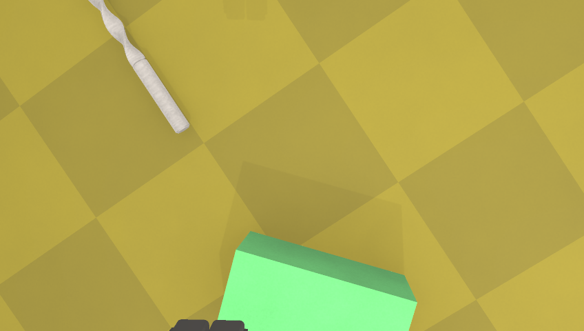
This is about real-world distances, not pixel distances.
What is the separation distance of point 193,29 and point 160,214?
0.08m

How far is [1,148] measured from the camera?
20.9 cm

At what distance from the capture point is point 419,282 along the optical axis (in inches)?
7.80

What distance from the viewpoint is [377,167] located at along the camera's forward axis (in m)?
0.20

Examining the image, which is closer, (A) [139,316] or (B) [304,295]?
(B) [304,295]

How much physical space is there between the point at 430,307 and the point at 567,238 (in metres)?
0.06

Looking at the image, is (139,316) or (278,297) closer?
(278,297)

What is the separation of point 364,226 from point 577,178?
0.09m

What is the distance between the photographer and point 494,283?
7.70 inches

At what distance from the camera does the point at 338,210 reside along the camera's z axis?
0.20 meters

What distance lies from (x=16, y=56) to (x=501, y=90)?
0.20 m

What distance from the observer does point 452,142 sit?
0.19m

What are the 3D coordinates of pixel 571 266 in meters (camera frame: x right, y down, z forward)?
(0.112, 0.040, 0.192)

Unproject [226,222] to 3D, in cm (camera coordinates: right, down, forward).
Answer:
(-2.8, 2.4, 20.3)

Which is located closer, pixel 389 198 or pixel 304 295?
pixel 304 295

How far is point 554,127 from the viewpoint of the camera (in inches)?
7.42

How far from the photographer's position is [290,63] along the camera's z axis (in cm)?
19.5
